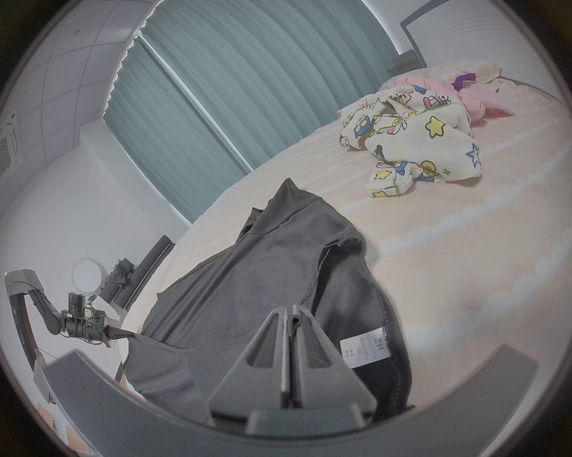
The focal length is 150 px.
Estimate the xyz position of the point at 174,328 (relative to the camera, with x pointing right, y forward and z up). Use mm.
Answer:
(-205, 215, -182)

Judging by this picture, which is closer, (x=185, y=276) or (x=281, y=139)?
(x=185, y=276)

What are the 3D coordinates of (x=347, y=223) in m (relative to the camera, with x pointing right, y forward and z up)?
(0.058, 0.139, 0.005)

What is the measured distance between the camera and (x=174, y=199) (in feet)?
6.928

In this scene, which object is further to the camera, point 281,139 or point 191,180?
point 191,180

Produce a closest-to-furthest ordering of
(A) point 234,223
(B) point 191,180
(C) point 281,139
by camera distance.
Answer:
(A) point 234,223 → (C) point 281,139 → (B) point 191,180

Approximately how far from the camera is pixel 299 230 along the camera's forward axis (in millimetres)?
199

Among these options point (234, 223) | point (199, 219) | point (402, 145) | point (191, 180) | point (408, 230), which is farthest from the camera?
point (191, 180)

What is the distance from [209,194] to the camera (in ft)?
6.407

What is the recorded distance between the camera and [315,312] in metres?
0.118

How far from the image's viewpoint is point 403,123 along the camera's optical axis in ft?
0.450

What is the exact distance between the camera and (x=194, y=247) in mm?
552

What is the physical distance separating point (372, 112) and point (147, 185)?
113.24 inches

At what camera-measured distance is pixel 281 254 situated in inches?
7.78

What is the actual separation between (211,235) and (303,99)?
133.1cm

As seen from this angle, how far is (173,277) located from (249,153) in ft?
4.638

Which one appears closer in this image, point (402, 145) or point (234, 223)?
point (402, 145)

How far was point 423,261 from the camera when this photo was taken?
9.3cm

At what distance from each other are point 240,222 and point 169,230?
2.413 meters

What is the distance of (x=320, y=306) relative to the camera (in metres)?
0.118

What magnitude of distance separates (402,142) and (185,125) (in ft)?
6.636

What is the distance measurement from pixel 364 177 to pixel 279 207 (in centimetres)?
15.0

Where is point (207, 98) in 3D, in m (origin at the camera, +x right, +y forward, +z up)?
(-0.768, 1.135, 1.279)
